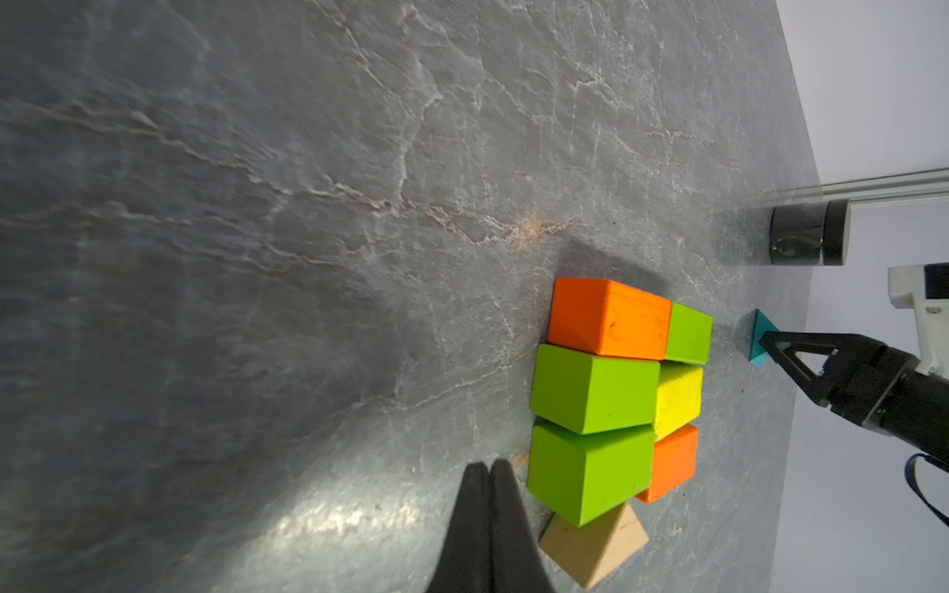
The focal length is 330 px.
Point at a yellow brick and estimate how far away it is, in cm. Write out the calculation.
Pixel: (680, 377)
Edge pixels: (675, 430), (683, 363)
Apparent span = sqrt((683 - 675)**2 + (430 - 363)**2) = 67 px
True span ~ 3.7 cm
Depth = focal length * true span / apparent span = 330 * 3.7 / 67 = 18.2 cm
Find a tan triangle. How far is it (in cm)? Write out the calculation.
Pixel: (588, 550)
Edge pixels: (557, 563), (630, 506)
Apparent span = sqrt((630 - 557)**2 + (563 - 506)**2) = 93 px
True span ~ 4.3 cm
Depth = focal length * true span / apparent span = 330 * 4.3 / 93 = 15.3 cm
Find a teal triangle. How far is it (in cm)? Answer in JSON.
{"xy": [759, 357], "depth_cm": 36.9}
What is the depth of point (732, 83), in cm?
29.2
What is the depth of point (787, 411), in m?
0.52
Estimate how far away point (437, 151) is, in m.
0.12
